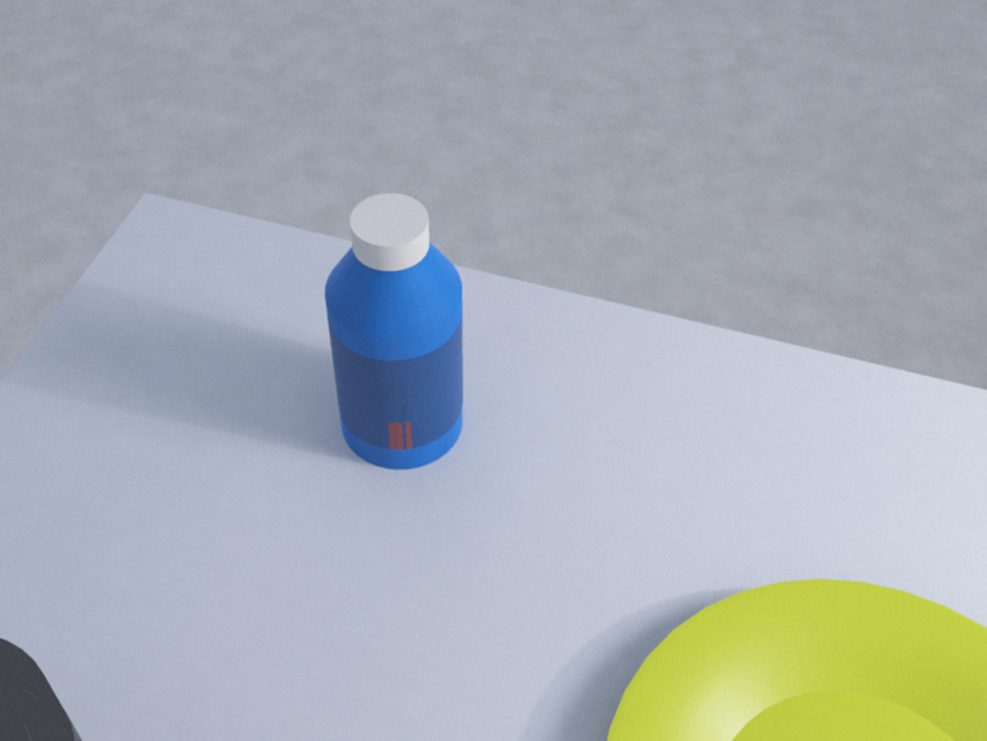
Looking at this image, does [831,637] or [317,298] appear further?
[317,298]

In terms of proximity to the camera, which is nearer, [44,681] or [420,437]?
[44,681]

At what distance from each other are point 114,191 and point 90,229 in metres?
0.099

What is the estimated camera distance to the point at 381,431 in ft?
1.696

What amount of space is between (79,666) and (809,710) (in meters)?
0.284

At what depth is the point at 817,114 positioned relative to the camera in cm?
225.7

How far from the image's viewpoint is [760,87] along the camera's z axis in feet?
7.575

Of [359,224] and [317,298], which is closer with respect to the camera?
[359,224]

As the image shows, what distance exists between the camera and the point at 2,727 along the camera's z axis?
0.294 meters

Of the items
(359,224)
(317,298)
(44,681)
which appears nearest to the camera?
(44,681)

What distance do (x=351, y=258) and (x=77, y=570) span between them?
0.175m

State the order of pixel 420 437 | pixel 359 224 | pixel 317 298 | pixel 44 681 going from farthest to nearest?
pixel 317 298 > pixel 420 437 > pixel 359 224 > pixel 44 681

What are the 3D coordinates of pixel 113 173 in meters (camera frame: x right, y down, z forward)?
(-0.667, -0.345, 2.113)

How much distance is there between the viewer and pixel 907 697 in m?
0.464

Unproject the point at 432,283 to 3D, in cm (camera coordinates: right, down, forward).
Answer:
(-2.4, -3.4, 47.2)

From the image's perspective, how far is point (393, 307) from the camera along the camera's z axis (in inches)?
18.41

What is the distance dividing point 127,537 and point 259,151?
1733 mm

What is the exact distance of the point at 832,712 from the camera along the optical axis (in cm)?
46.1

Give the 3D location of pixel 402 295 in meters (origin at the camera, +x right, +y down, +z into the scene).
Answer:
(-0.035, -0.029, 0.467)

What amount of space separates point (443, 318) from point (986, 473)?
0.847 ft

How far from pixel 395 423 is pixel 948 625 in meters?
0.236

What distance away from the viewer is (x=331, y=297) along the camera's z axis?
48.1cm

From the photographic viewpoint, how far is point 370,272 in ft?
1.525
